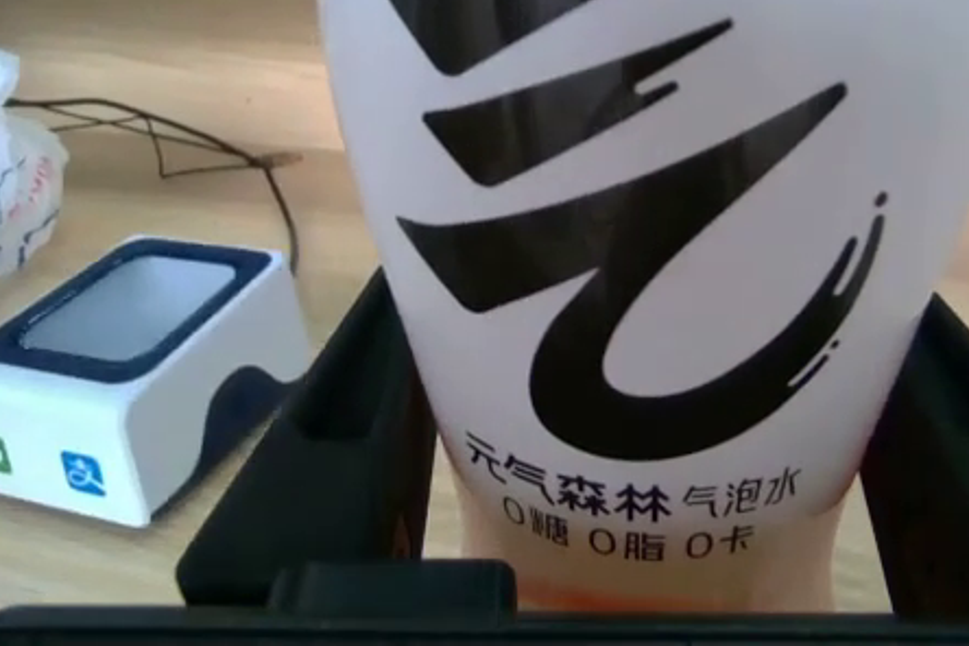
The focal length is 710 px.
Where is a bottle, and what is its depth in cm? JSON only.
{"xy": [671, 64], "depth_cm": 5.5}
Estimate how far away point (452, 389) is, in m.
0.080
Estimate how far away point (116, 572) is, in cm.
25.3
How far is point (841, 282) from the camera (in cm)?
6.7
